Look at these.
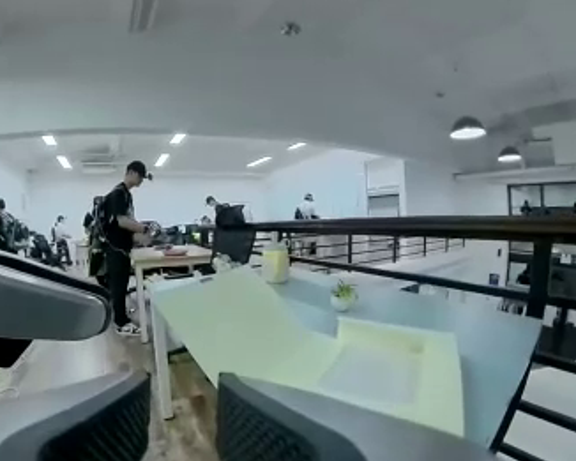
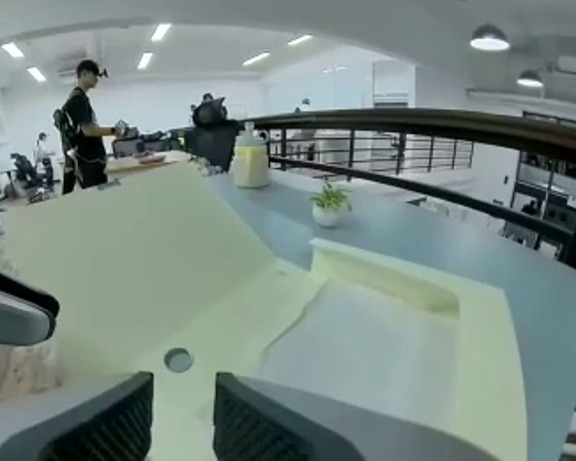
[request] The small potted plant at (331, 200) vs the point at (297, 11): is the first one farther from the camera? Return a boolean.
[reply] False
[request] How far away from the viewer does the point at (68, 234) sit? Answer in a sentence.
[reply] The point at (68, 234) appears at a camera distance of 9.5 inches.
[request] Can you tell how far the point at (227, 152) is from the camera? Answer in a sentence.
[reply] In this image, the depth of the point at (227, 152) is roughly 61.2 inches.
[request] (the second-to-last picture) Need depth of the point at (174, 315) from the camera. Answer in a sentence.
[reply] From the lens, the point at (174, 315) is about 17.3 inches away.
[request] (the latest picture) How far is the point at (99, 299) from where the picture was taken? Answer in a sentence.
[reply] The range from the camera to the point at (99, 299) is 8.8 inches.
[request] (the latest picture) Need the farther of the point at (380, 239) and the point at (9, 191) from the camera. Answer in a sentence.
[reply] Looking at the point at (380, 239) and the point at (9, 191), the one further back is the point at (9, 191).
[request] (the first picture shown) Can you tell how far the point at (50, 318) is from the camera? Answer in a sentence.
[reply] The estimated depth of the point at (50, 318) from the camera is 3.5 inches.
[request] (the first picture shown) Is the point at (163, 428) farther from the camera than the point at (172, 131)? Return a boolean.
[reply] False
